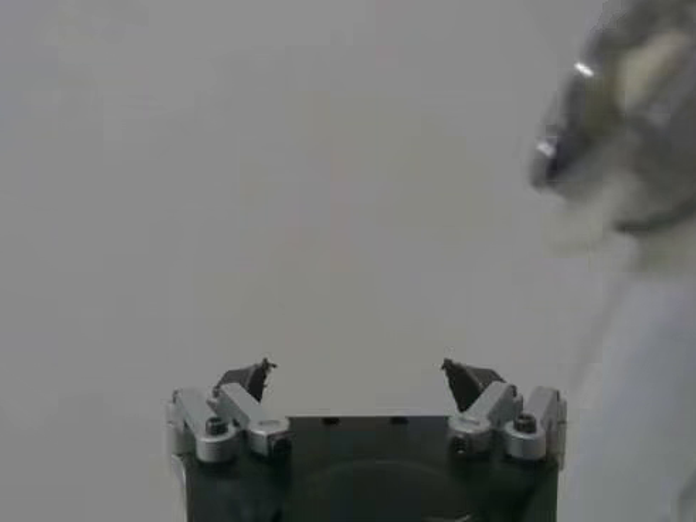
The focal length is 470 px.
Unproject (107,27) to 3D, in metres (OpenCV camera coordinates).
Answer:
(-0.331, -0.320, 0.624)

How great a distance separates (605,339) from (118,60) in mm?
752

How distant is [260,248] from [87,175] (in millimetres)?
252

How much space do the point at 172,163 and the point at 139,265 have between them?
143mm

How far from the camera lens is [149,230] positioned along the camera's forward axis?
612 millimetres

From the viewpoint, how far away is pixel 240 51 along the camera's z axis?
635mm

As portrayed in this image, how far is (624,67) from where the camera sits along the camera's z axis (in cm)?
40.6

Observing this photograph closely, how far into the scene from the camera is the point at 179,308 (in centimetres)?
61.1

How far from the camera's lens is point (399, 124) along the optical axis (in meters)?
0.639

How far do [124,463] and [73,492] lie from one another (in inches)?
2.95

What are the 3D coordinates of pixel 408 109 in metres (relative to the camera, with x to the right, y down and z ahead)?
(0.083, -0.206, 0.640)

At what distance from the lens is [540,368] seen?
640 millimetres

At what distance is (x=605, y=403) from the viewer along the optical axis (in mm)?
549

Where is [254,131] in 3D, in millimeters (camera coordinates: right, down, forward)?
(-127, -176, 629)

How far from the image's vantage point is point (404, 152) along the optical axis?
637mm

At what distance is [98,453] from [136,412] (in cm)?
7.2

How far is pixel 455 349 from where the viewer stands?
2.080 feet

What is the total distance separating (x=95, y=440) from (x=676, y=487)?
64.1 cm
